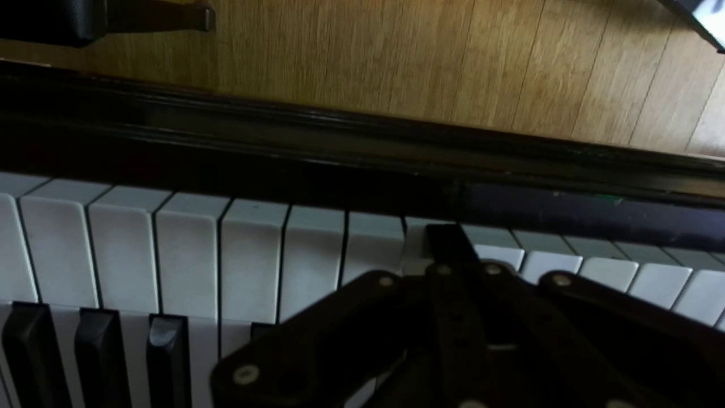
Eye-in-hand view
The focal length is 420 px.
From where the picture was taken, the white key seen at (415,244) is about 16.4cm away.
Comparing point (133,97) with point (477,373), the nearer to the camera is point (477,373).
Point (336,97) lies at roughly 86.6cm from the camera.
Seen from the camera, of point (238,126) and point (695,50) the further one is point (695,50).
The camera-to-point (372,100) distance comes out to 87.1cm.
